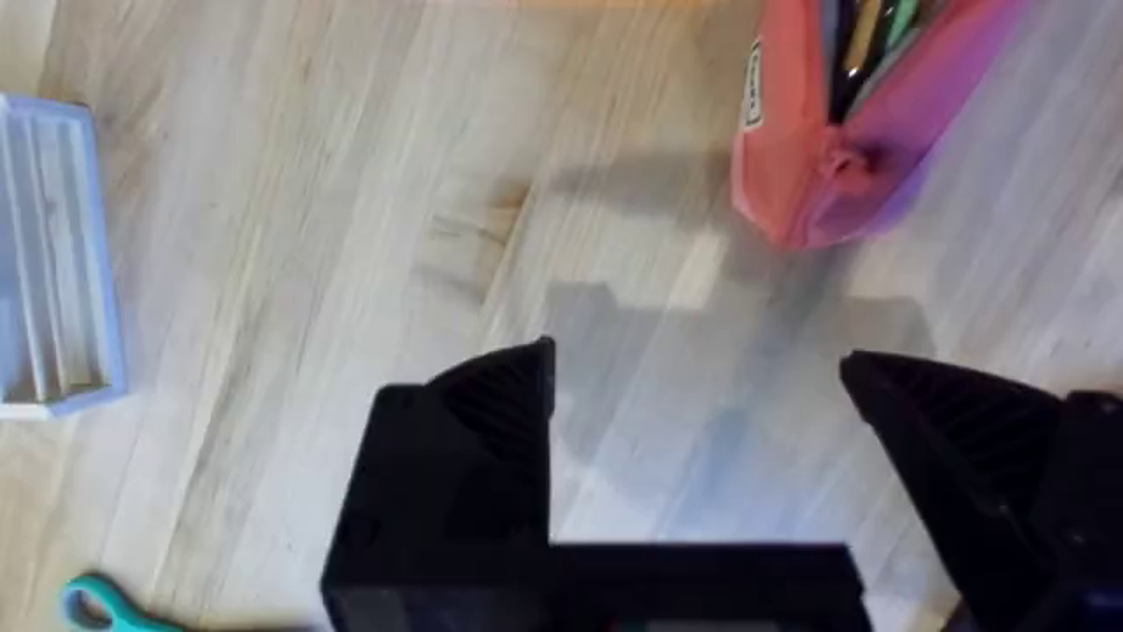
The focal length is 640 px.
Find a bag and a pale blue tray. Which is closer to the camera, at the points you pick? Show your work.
Bag: pixel (862, 150), depth: about 22.8 cm
Pale blue tray: pixel (51, 255), depth: about 38.7 cm
Compare the depths: 22.8 < 38.7
Closer to the camera: bag
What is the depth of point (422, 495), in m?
0.127
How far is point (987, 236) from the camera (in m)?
0.300
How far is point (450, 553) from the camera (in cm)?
11.1
